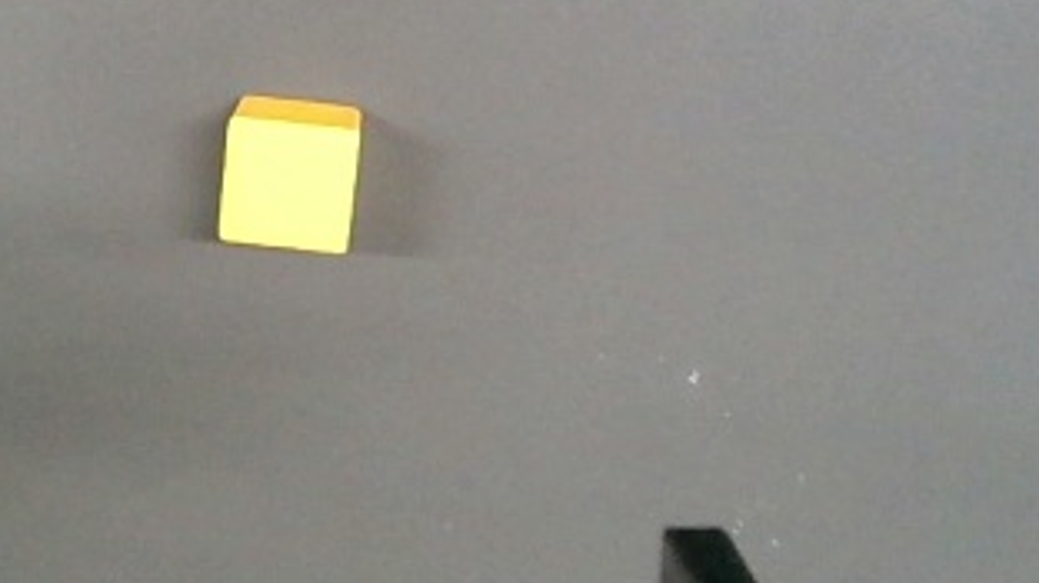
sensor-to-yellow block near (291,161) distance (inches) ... 20
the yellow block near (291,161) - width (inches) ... 2
